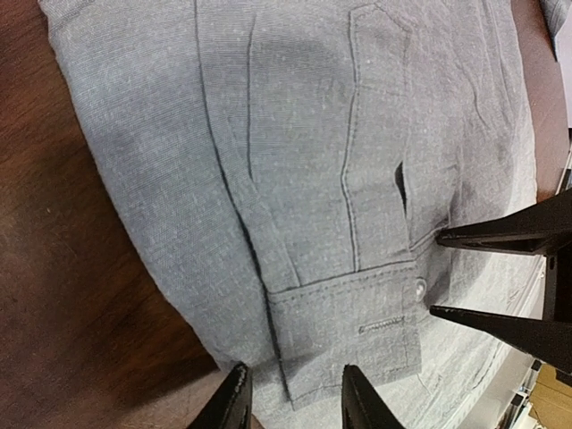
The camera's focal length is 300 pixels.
Q1. distance from camera to the surface at (253, 60) (centimetres)? Round it. Spell it out.
A1. Eight centimetres.

Q2. The surface at (370, 201) and the surface at (258, 415): distance (centimetres)? Round it. Spell it out.
A2. Ten centimetres.

Q3. I need the depth offset of the surface at (466, 411) relative to the surface at (370, 201), please. (Unit: centimetres) Round it. Spell it out.
A3. Seventeen centimetres.

Q4. How much distance separates the camera from the surface at (467, 293) (centimetres)? Round it. Spell it out.
A4. Eighteen centimetres.

Q5. Tell me the distance from the viewpoint to the surface at (255, 305). (Unit: centimetres) Round it. Spell it out.
A5. Nine centimetres.

Q6. What distance is the surface at (258, 415) from the camera at (centimetres)? Round it. Spell it out.
A6. Eleven centimetres.

Q7. Could you check if the surface at (399, 289) is closer to the camera than 5.1 centimetres? Return a boolean.
A7. False

Q8. How long would a straight line from the surface at (466, 411) to the surface at (467, 293) be (centimetres)? Round it. Spell it out.
A8. Twenty-two centimetres.

